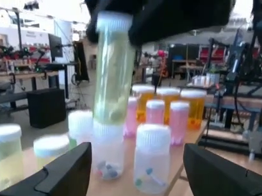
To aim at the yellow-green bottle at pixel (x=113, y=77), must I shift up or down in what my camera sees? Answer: up
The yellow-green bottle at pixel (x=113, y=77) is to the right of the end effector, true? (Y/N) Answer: N.
